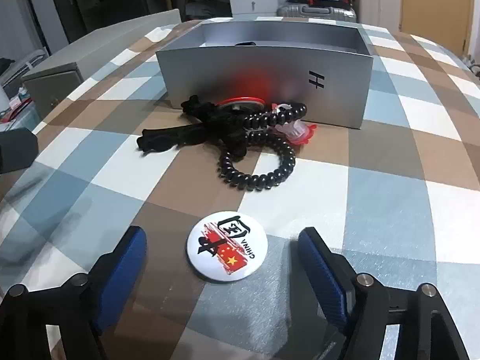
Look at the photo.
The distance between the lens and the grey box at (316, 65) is 15.6 centimeters.
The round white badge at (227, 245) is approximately 4.2 centimeters in width.
